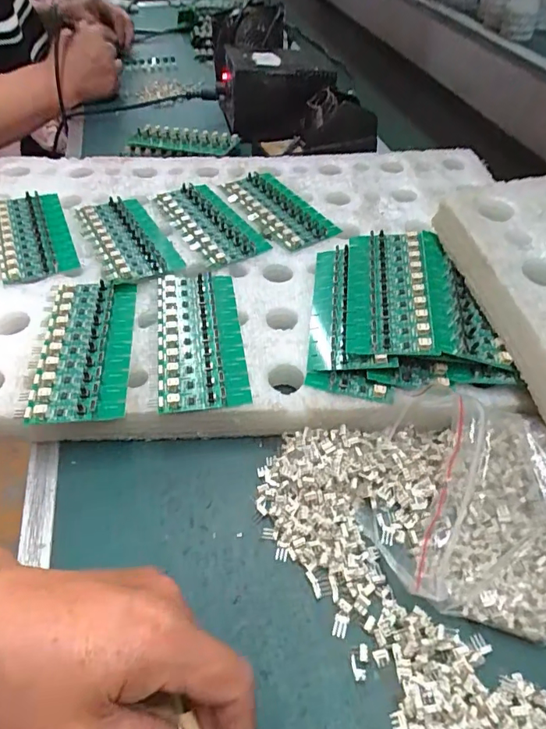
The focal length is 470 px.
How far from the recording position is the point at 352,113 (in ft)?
1.986

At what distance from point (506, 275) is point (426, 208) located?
19.3 centimetres

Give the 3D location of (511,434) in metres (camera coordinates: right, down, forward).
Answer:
(0.159, 0.047, 0.316)

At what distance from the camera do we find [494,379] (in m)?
0.327

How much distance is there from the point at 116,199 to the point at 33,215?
0.081 meters

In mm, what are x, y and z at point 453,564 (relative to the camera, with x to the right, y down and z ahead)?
(105, 117, 277)

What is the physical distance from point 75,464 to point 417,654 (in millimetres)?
241

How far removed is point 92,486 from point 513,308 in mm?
302

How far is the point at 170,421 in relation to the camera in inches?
12.72

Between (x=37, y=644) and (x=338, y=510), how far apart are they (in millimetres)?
175

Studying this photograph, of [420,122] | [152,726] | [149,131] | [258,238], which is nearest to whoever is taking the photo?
[152,726]

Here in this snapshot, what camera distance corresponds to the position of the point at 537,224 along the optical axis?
35.5cm

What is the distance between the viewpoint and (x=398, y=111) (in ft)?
3.320

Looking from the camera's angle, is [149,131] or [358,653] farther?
[149,131]

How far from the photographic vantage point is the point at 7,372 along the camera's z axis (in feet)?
1.103

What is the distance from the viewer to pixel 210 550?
0.291m

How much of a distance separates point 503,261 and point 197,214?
288 mm

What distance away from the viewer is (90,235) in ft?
1.423

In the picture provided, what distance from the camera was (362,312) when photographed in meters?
0.350

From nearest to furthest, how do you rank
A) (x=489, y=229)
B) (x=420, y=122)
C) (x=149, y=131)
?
(x=489, y=229), (x=149, y=131), (x=420, y=122)

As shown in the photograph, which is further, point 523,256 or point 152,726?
point 523,256

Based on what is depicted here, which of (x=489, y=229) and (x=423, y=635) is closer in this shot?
(x=423, y=635)

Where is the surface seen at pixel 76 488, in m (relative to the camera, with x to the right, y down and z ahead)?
(-0.129, 0.081, 0.312)
